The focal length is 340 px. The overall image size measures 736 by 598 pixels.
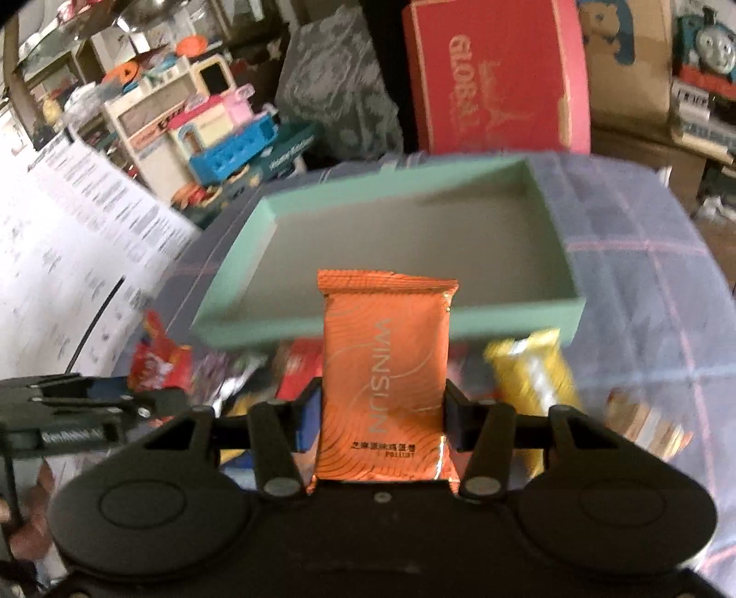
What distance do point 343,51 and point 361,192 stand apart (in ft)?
2.556

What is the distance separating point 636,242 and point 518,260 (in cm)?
16.1

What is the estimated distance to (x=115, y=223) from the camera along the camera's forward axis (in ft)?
1.791

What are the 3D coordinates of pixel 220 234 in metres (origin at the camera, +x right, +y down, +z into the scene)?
(-0.294, -0.124, 0.566)

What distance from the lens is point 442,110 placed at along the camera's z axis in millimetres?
578

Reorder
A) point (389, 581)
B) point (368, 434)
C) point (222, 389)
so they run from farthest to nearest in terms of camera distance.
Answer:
point (222, 389) > point (368, 434) > point (389, 581)

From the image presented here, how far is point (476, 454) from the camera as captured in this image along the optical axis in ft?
0.213

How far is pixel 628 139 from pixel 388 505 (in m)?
0.762

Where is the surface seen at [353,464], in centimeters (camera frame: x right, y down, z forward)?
(-1.1, 6.3, 12.2)

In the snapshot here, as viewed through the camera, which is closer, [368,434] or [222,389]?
[368,434]

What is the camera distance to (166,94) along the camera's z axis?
70.4cm

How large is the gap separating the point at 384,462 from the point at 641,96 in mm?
778

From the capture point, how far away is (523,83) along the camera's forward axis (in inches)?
19.05

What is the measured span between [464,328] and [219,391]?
0.232m

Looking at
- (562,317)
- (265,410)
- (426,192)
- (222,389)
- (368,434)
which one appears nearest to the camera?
(265,410)

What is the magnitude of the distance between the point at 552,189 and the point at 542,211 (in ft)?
0.374

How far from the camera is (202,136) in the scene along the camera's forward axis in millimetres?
811

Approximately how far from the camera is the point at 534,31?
41.3cm

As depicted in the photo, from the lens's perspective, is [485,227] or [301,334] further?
[485,227]

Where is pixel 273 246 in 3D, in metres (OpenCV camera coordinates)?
(-0.157, -0.082, 0.477)

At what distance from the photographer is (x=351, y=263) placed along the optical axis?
410 mm

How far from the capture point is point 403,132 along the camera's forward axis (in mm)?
904

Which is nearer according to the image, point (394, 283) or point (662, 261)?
point (394, 283)
